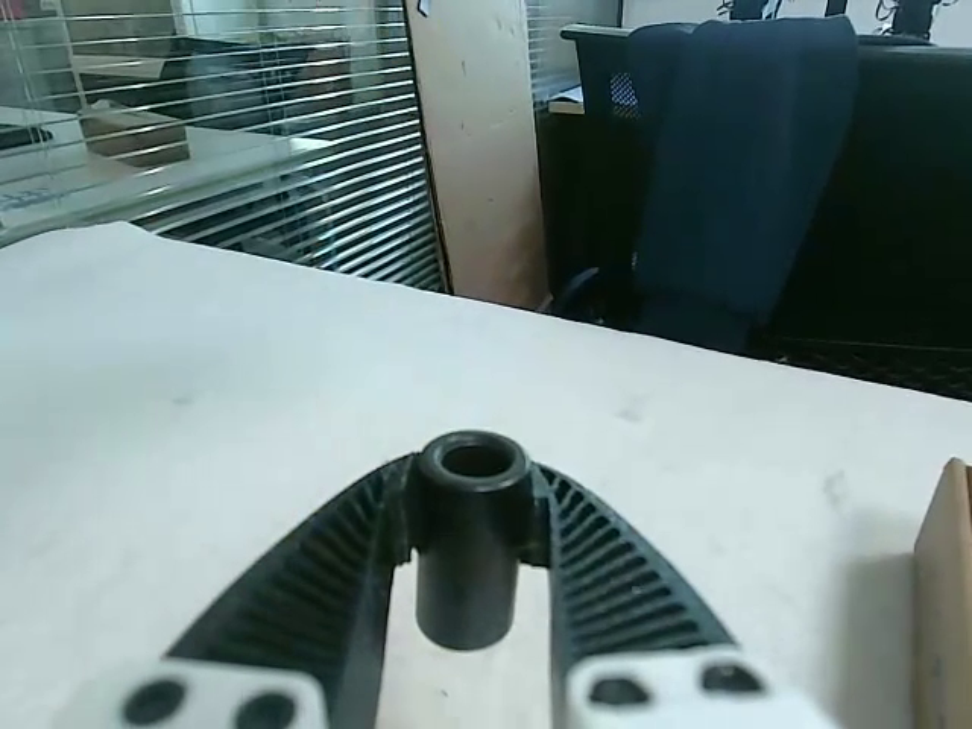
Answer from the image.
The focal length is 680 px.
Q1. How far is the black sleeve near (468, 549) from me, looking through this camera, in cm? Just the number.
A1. 12.4

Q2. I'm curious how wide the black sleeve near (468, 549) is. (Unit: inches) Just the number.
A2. 0.9

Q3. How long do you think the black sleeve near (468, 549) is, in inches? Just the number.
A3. 1.7

